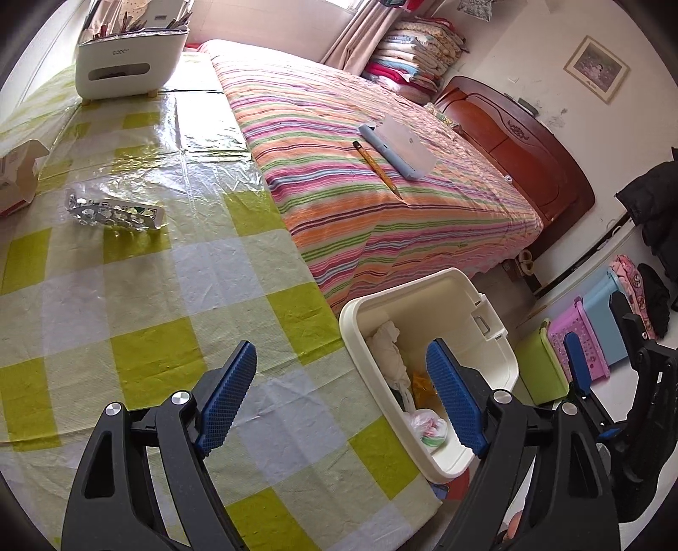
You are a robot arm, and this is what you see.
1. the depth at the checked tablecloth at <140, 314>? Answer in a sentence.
In camera coordinates, the checked tablecloth at <140, 314> has a depth of 0.127 m.
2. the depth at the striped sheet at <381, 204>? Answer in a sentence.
In camera coordinates, the striped sheet at <381, 204> has a depth of 0.335 m.
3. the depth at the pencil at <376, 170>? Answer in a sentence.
In camera coordinates, the pencil at <376, 170> has a depth of 0.381 m.
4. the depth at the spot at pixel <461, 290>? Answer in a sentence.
In camera coordinates, the spot at pixel <461, 290> has a depth of 0.320 m.
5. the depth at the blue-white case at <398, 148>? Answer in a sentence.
In camera coordinates, the blue-white case at <398, 148> has a depth of 0.444 m.
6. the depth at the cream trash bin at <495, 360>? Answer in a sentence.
In camera coordinates, the cream trash bin at <495, 360> has a depth of 0.292 m.
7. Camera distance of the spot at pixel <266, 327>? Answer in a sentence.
The camera is separated from the spot at pixel <266, 327> by 0.166 m.
